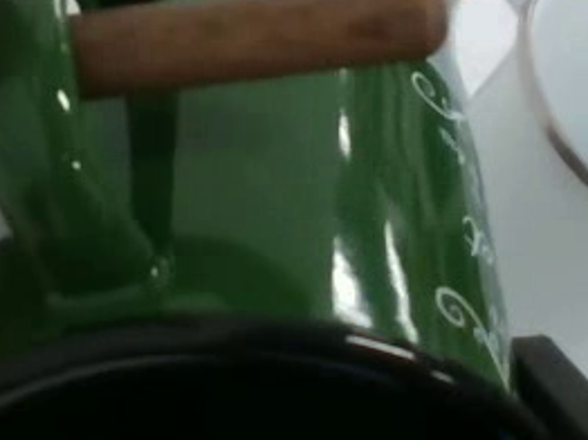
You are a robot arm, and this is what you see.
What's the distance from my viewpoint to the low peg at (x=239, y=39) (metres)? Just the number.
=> 0.145
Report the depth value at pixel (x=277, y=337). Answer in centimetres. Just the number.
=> 13.5
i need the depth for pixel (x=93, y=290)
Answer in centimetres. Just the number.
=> 13.9
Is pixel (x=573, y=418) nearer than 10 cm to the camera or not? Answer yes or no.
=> no
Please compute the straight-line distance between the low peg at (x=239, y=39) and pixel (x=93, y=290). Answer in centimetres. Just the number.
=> 3.1
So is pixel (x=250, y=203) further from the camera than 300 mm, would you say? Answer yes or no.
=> no
